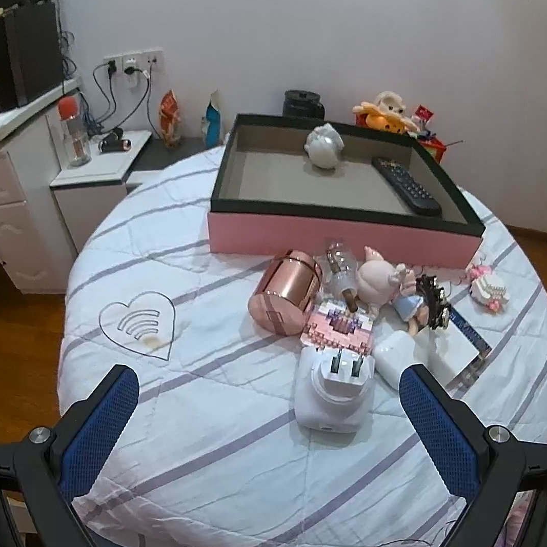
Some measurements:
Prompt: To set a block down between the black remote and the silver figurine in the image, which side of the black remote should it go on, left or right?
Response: left

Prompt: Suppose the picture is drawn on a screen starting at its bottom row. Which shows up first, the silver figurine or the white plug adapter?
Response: the white plug adapter

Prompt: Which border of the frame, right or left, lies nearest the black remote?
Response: right

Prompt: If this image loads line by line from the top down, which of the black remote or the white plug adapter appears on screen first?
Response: the black remote

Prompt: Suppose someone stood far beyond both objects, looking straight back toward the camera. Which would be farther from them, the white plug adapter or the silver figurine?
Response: the white plug adapter

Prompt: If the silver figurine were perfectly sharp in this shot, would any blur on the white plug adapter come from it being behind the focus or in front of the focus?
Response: in front of the focus

